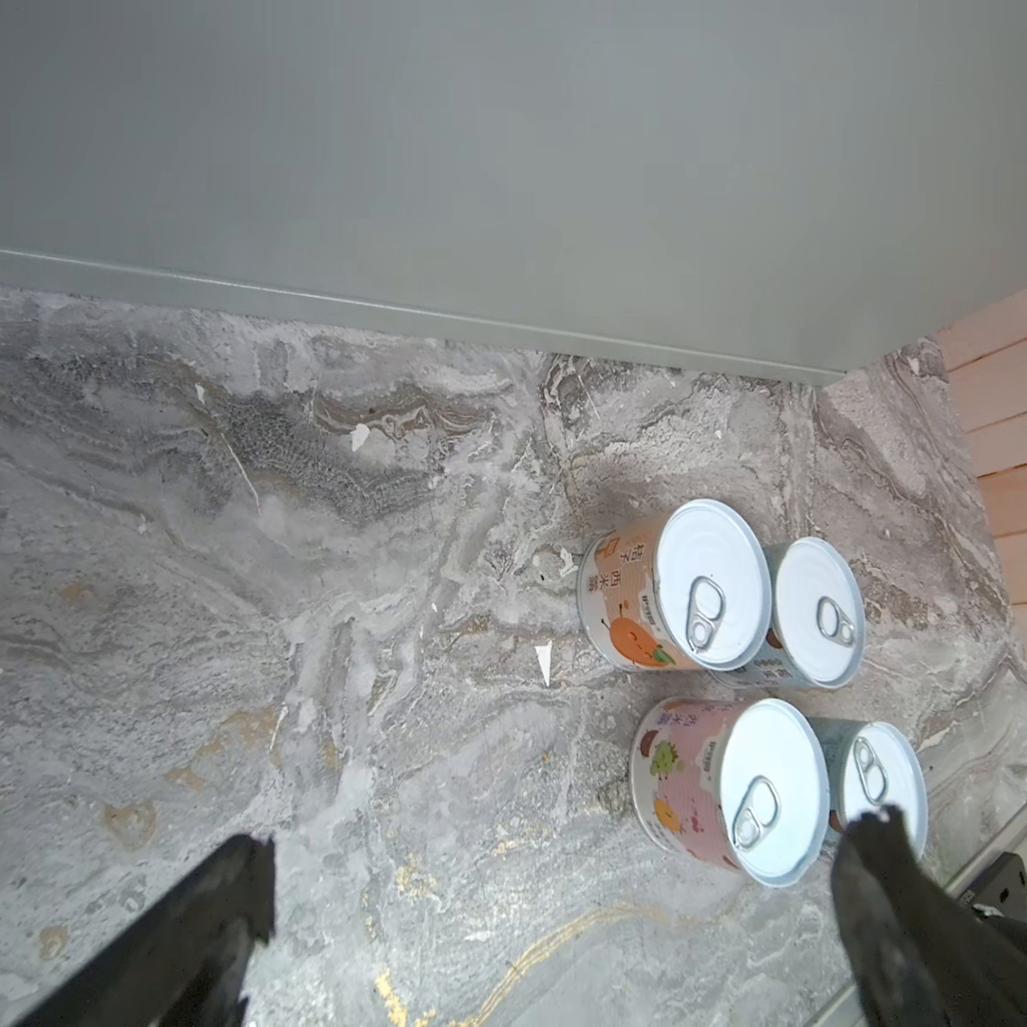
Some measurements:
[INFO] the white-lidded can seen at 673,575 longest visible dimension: 0.095 meters.
